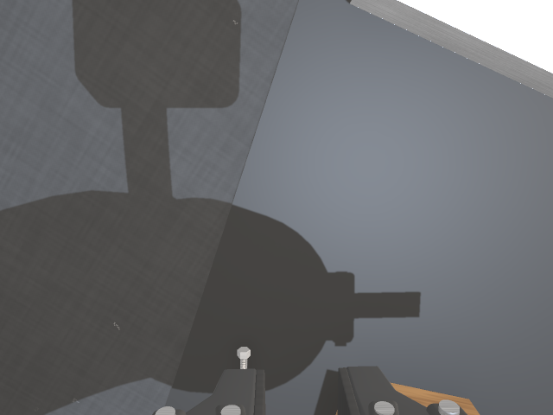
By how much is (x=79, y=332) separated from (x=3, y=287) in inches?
1.36

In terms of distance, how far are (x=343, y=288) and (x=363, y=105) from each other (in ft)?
0.232

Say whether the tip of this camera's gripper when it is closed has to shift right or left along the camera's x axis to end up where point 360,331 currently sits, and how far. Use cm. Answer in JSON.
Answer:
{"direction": "right", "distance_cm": 2.7}

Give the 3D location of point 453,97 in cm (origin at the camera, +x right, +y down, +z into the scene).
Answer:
(6.4, -4.0, 15.3)

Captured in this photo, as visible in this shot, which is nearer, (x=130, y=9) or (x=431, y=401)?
(x=130, y=9)

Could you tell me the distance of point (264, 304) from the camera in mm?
170

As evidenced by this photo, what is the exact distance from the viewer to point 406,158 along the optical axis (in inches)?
6.21

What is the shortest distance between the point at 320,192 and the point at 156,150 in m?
0.063

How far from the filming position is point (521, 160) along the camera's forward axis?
158 mm

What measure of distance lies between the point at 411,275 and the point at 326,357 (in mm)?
49

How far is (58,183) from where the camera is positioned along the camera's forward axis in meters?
0.160

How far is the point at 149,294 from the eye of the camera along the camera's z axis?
0.170m

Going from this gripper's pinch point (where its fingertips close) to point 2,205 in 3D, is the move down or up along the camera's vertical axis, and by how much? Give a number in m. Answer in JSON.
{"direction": "up", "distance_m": 0.057}

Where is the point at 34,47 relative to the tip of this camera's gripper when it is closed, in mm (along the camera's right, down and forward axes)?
(-93, -113, 28)

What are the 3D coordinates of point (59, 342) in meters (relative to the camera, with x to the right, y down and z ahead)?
(-0.089, 0.056, 0.174)

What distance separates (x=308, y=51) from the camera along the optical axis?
150 mm

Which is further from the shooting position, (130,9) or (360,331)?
(360,331)

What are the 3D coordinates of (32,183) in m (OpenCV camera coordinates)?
(-0.092, -0.009, 0.160)

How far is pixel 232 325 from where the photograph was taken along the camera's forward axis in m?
0.172

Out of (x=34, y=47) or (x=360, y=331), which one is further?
(x=360, y=331)

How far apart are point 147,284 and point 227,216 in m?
0.043

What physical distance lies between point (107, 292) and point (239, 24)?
0.375 feet

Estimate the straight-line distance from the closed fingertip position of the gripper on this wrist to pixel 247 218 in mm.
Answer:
69

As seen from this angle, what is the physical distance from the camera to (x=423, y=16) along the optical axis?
0.425ft

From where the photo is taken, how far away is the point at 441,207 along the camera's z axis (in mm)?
162
